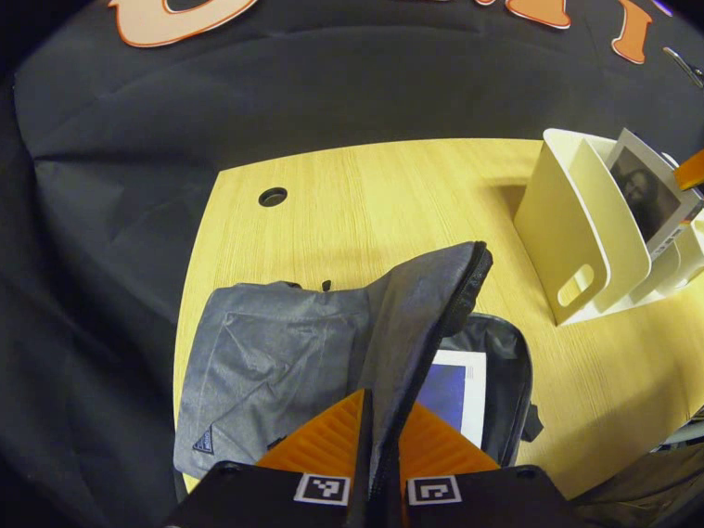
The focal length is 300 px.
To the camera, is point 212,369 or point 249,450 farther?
point 212,369

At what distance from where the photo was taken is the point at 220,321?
14.51 inches

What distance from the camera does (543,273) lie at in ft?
1.244

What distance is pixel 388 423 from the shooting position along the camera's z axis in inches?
3.85

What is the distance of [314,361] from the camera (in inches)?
12.86

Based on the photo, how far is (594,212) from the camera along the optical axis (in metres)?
0.316

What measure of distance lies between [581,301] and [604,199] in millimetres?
165

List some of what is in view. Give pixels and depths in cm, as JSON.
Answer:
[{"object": "wooden table", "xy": [358, 201], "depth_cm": 52.3}, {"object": "white bookshelf", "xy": [571, 215], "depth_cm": 28.6}, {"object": "grey schoolbag", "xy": [275, 359], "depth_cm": 33.1}]

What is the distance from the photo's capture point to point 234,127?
0.522m

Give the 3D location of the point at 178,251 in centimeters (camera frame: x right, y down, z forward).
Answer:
(-51.2, -4.6, 76.8)

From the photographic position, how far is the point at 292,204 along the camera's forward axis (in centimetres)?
54.0

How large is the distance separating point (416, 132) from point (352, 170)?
180 mm

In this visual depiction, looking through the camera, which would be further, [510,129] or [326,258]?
[510,129]

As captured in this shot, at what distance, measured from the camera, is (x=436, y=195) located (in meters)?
0.517

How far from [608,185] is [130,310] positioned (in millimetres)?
1151

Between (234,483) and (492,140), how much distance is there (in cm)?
79.6

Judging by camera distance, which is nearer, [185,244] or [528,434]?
[528,434]

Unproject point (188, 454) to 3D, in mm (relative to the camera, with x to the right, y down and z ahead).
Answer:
(-212, 263, 255)
